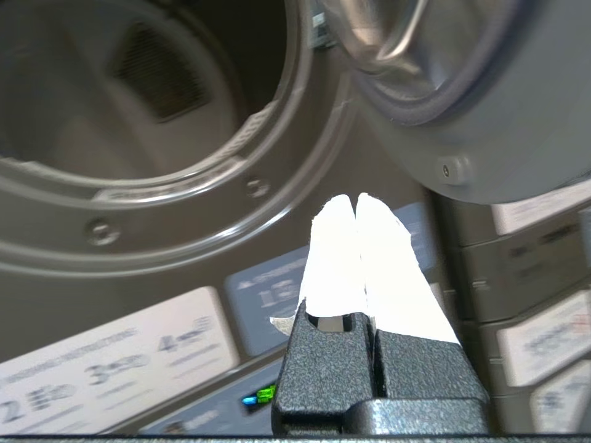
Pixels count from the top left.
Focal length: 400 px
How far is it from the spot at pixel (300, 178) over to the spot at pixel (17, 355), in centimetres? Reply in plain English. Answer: The distance is about 32.4 cm.
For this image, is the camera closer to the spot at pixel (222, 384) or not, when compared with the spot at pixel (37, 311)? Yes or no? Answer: No.
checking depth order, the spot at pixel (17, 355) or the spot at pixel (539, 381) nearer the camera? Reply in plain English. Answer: I'd say the spot at pixel (17, 355).
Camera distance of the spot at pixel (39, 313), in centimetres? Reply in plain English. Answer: It's 37.0 cm away.
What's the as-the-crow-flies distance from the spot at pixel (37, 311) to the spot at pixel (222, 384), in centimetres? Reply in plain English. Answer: Estimated: 18.4 cm.
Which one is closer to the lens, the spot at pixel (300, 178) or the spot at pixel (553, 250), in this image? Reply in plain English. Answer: The spot at pixel (300, 178) is nearer.
